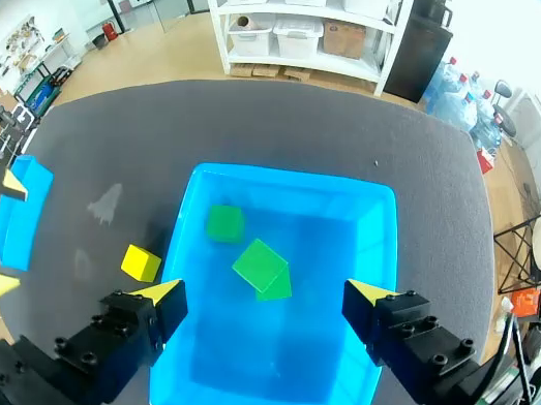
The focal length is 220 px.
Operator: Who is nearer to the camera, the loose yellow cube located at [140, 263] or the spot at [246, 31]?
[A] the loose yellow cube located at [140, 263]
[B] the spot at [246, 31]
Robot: [A]
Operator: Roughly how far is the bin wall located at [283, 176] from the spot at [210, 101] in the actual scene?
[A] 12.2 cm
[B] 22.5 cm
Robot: [B]
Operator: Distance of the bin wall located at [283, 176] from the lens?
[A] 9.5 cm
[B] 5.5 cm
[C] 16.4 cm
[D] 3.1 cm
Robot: [C]
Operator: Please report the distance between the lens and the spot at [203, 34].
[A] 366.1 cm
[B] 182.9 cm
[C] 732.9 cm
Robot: [B]
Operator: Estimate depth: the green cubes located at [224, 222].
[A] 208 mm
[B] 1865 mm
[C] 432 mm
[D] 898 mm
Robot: [A]
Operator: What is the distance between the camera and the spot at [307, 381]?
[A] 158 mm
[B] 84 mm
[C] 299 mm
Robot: [A]
